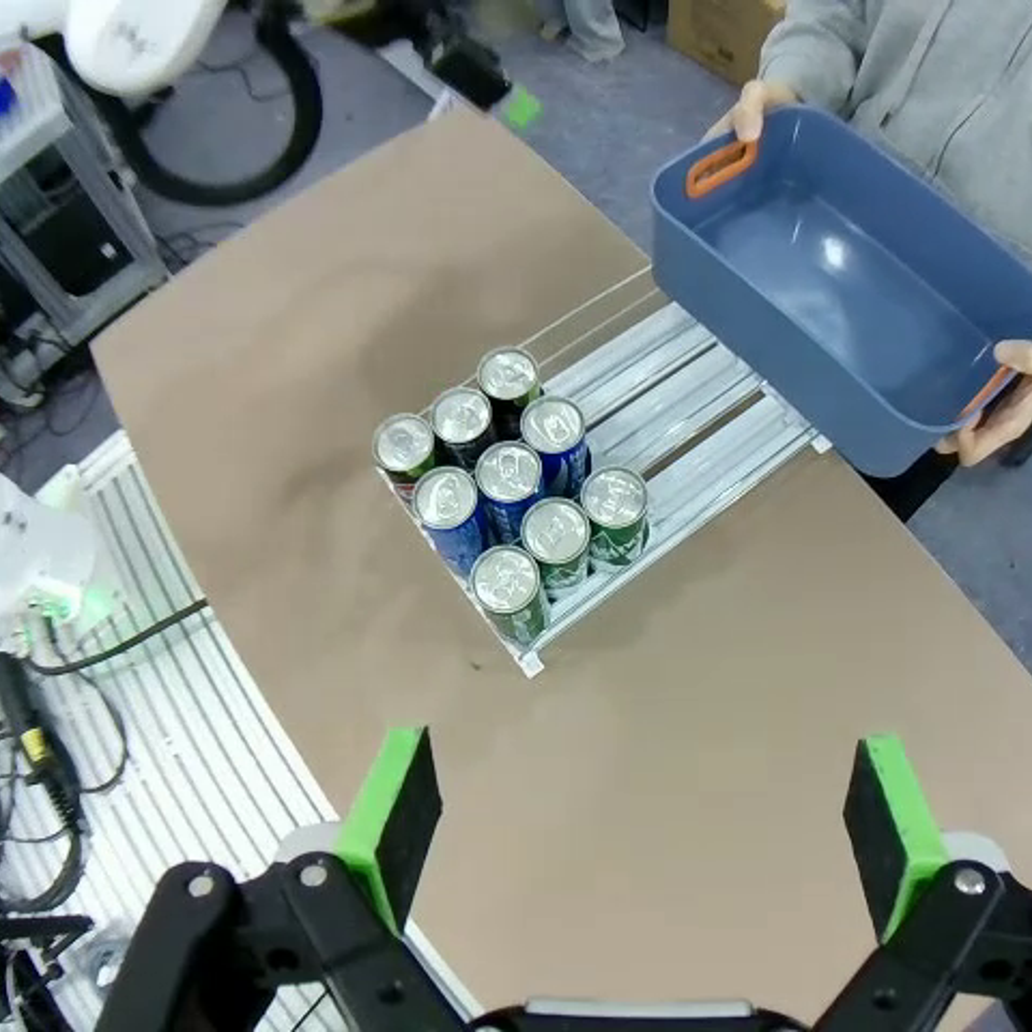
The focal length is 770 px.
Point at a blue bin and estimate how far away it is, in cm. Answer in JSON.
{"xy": [828, 267], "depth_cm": 61.1}
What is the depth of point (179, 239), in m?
1.880
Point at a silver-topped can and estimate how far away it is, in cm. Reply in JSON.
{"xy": [613, 493], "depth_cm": 59.0}
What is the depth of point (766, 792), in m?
0.656
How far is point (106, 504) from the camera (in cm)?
86.2
